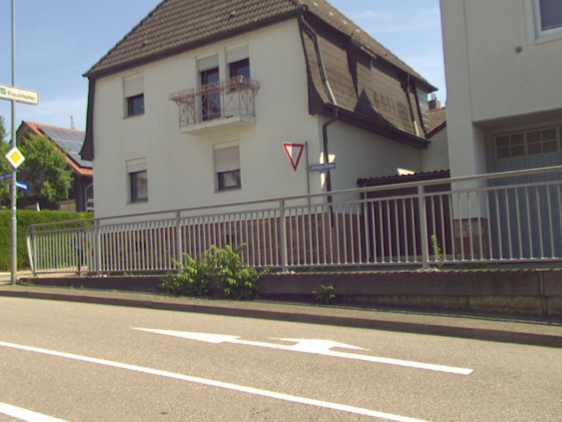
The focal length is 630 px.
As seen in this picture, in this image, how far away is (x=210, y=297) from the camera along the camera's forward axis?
1160 cm

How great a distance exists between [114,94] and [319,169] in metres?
8.46

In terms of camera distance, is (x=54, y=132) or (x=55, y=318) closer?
(x=55, y=318)

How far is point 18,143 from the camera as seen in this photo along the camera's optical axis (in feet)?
128

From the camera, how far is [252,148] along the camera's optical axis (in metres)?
18.1

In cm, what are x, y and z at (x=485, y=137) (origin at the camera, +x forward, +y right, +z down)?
(1647, 503, -179)

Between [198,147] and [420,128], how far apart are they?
9722 millimetres

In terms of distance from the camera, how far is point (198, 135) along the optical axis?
18724mm

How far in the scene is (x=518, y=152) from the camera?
16126 millimetres

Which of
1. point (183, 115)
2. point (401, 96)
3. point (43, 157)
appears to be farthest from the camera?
point (43, 157)

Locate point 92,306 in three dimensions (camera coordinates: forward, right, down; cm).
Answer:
(1202, -372, 182)

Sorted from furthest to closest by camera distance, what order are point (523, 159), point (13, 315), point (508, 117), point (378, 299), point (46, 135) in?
1. point (46, 135)
2. point (523, 159)
3. point (508, 117)
4. point (13, 315)
5. point (378, 299)

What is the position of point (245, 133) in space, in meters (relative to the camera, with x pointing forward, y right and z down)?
(18.28, -1.06, -2.20)

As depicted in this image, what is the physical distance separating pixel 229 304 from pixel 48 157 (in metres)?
25.3

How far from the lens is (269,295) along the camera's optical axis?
35.8ft

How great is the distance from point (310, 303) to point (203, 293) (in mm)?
2224

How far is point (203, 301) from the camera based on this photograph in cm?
1162

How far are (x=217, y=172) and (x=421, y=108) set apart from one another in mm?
10596

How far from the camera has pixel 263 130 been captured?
18.0 metres

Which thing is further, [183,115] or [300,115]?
[183,115]

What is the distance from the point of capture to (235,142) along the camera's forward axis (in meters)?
18.5

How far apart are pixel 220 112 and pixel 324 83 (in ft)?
10.7

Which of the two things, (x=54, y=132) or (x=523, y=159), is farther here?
(x=54, y=132)
